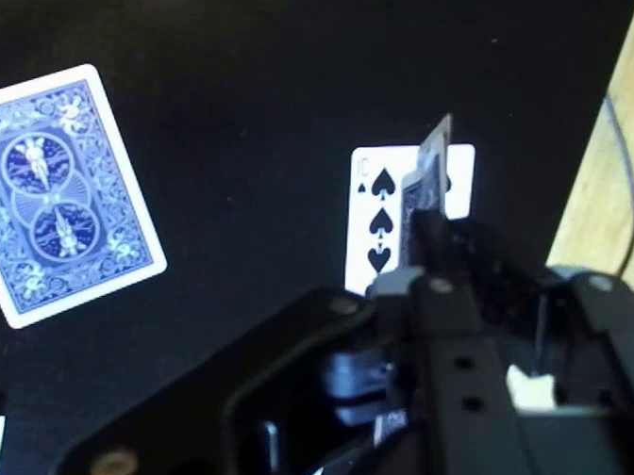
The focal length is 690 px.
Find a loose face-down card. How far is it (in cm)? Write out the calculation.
Location: (62, 199)
Edges: (8, 87), (86, 301)
Apparent size = √((86 − 8)² + (301 − 87)²) = 228 px
True size ≈ 8.9 cm
Distance = focal length × true size / apparent size = 690 × 8.9 / 228 = 26.9 cm
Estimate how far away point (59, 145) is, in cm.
26.3
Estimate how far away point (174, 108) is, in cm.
27.7
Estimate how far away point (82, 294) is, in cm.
27.7
